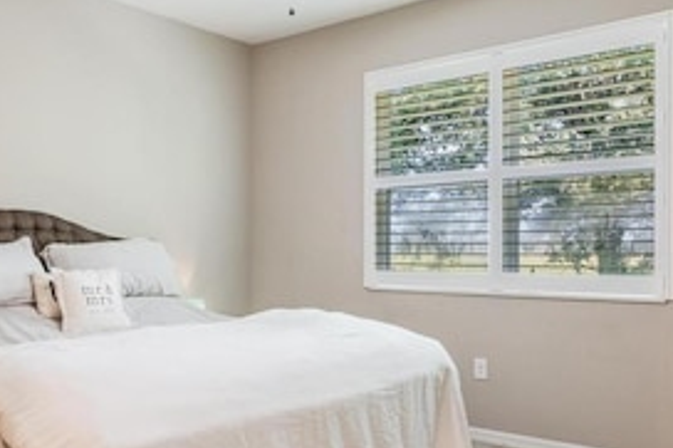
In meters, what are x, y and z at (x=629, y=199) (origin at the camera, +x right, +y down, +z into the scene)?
(1.45, -0.11, 3.68)

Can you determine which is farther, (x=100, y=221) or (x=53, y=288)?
(x=100, y=221)

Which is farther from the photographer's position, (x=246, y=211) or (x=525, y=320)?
(x=246, y=211)

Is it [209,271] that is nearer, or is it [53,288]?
[53,288]

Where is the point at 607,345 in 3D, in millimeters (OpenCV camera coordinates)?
(1369, 635, 3691)

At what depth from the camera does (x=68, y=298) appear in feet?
9.92

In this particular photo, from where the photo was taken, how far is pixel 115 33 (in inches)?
166

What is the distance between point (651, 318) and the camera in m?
3.57

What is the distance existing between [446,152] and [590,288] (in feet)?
3.79

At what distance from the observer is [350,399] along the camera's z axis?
2.38 meters

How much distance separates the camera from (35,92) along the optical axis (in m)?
3.76

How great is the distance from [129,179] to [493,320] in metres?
2.37

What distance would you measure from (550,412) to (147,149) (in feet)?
9.42

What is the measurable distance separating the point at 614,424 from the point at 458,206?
1.46 m

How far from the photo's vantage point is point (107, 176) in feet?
13.6

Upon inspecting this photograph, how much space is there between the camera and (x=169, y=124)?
15.0 ft

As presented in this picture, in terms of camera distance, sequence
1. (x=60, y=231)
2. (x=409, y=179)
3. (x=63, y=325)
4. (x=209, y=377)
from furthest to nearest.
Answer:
(x=409, y=179) → (x=60, y=231) → (x=63, y=325) → (x=209, y=377)

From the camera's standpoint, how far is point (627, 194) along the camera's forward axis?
3692 millimetres

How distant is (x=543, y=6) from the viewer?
3.96 m

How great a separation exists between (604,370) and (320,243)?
77.5 inches

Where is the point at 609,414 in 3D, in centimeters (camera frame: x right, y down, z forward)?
(138, 99, 366)

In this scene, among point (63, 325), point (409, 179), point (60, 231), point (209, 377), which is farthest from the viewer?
point (409, 179)

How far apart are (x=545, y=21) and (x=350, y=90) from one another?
1.30 meters
